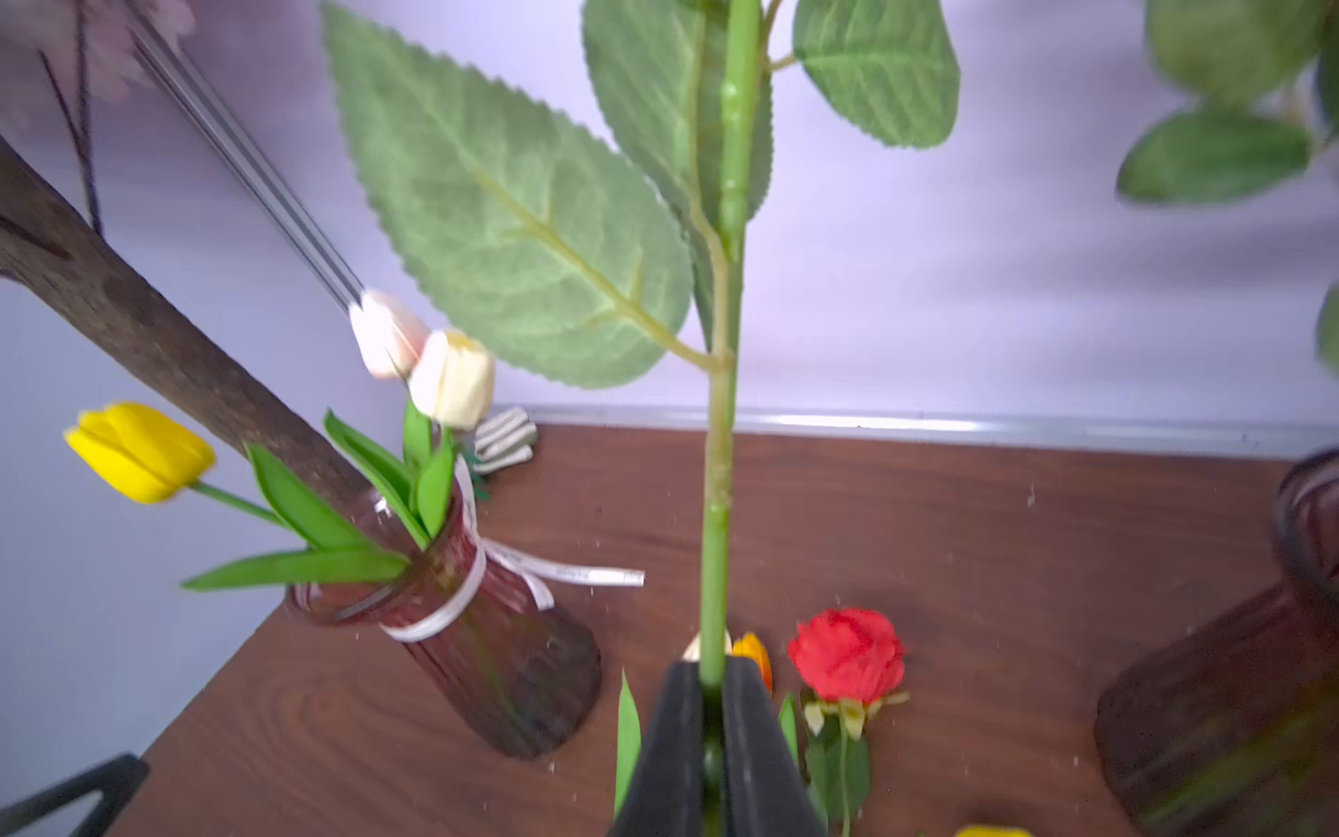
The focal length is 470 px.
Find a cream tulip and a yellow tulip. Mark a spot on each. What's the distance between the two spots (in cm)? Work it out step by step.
Cream tulip: at (457, 367), depth: about 22.2 cm
Yellow tulip: at (137, 448), depth: about 22.1 cm
Gap in the image plane: about 15.6 cm
Depth gap = 22.2 - 22.1 = 0.1 cm
Straight-line distance = sqrt(gap in the image plane^2 + depth gap^2) = sqrt(15.6^2 + 0.1^2) = 15.6 cm
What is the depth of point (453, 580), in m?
0.28
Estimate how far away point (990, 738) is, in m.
0.32
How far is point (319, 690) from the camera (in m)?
0.49
